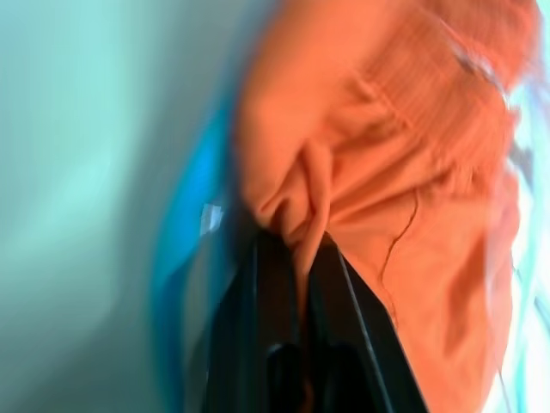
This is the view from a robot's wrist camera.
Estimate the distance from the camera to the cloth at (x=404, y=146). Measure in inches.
4.2 inches
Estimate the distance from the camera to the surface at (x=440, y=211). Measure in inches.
4.7 inches
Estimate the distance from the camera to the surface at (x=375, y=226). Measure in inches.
4.1 inches
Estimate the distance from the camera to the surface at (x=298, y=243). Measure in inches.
2.9 inches
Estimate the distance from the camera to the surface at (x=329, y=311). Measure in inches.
2.5 inches
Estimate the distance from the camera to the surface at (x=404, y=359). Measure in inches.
2.4 inches
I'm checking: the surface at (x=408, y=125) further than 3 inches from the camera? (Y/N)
Y
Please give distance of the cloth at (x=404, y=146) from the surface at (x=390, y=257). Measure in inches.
1.4 inches
